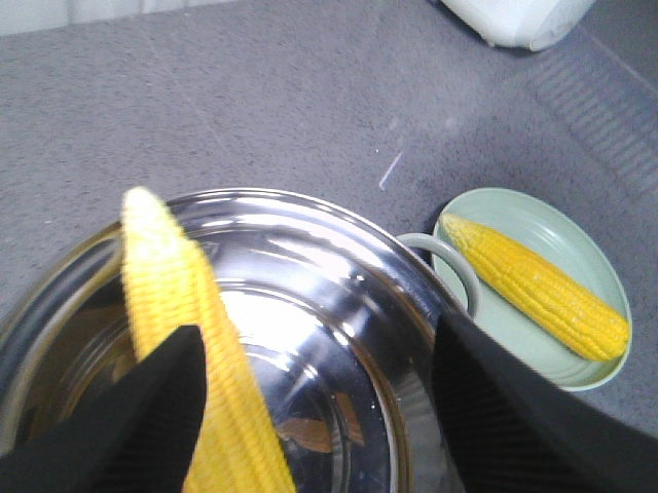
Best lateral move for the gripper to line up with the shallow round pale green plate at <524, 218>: right.
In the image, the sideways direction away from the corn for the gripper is left.
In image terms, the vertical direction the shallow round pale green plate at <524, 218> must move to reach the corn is down.
